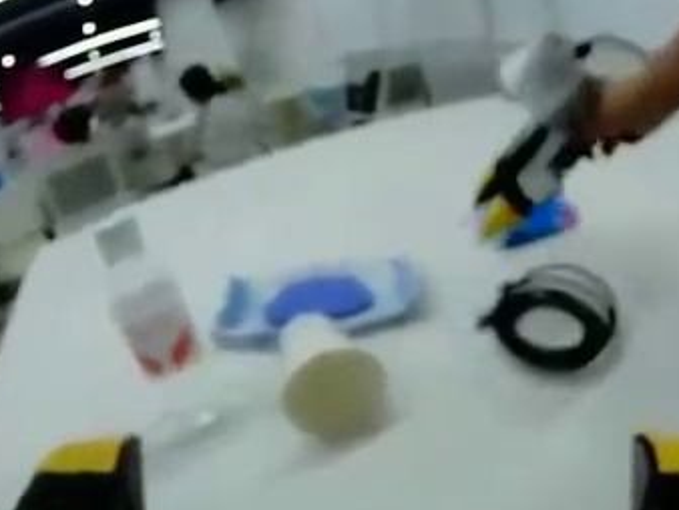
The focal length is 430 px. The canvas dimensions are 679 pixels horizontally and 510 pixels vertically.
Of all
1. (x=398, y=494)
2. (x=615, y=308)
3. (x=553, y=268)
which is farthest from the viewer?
(x=553, y=268)

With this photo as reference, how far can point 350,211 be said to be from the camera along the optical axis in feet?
2.235

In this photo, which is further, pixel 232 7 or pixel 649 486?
pixel 232 7

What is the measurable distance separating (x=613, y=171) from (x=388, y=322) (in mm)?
546

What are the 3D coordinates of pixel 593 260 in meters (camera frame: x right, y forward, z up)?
(0.281, 0.415, -0.005)

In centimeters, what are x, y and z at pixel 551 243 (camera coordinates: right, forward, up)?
(25.2, 46.6, 1.4)

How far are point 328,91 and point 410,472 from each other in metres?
3.050

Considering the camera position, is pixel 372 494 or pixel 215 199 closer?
pixel 372 494

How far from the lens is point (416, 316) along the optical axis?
1.310 feet

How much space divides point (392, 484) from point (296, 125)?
3.252m

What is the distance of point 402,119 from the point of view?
1374 millimetres

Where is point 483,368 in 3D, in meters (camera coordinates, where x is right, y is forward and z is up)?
(0.113, 0.318, -0.091)

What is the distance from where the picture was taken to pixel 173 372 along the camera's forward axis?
11.63 inches

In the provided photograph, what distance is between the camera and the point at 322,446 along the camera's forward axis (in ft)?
0.929

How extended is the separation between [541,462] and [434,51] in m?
1.689

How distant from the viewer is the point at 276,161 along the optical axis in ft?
3.743

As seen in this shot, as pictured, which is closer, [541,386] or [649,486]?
[649,486]

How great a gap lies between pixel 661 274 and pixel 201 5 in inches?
237.60

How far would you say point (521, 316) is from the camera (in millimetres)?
361

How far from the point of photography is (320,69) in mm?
4540

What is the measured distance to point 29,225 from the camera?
3890mm

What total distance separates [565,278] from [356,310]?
8.57 inches

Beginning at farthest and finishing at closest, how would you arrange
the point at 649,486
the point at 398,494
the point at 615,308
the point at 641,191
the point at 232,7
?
the point at 232,7 → the point at 641,191 → the point at 615,308 → the point at 398,494 → the point at 649,486
